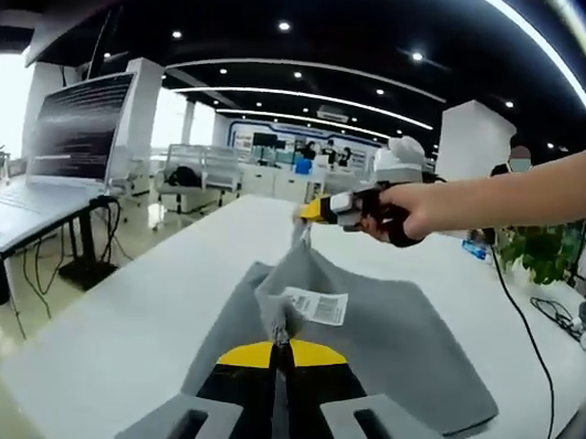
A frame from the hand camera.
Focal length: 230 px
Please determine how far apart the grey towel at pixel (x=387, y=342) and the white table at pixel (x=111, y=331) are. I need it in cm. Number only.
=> 37.3
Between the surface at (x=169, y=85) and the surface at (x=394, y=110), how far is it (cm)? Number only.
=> 533.9
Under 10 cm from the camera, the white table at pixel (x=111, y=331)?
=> nope
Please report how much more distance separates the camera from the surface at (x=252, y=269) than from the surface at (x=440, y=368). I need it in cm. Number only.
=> 21.1
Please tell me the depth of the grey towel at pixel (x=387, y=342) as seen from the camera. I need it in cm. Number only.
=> 28.2
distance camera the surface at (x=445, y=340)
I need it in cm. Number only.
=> 28.7
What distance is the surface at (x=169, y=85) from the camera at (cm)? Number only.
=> 433.6
